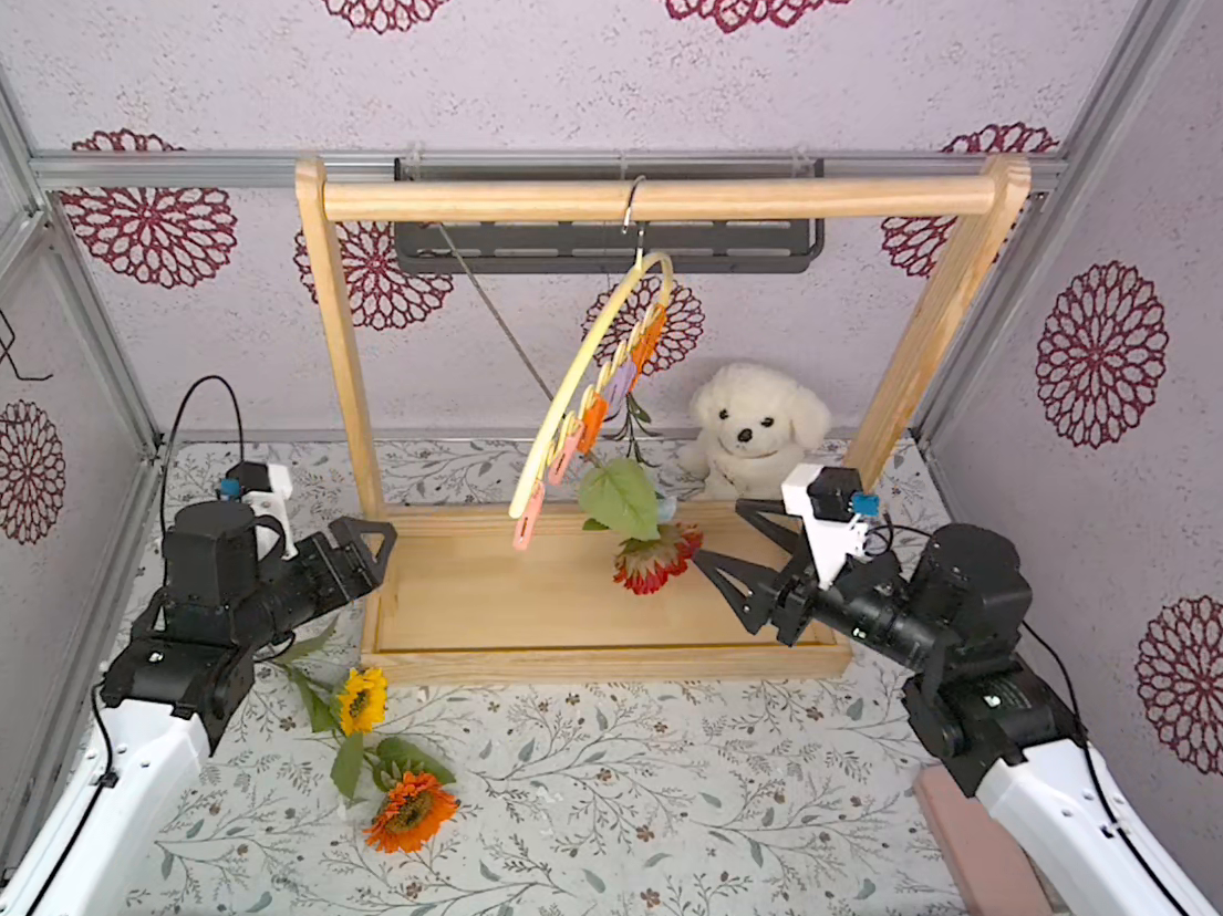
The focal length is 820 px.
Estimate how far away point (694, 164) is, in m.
0.928
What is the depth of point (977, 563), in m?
0.545
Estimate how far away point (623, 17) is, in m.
0.840
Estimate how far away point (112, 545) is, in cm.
117.3
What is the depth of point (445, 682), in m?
0.965
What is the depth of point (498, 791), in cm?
90.0
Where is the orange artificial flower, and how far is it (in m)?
(417, 805), 0.844 m
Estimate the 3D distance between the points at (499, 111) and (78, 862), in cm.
82.1
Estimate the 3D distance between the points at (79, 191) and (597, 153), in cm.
61.6
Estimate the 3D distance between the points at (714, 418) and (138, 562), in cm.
78.2
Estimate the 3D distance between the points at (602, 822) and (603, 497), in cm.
35.0
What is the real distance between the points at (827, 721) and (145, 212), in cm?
101.1
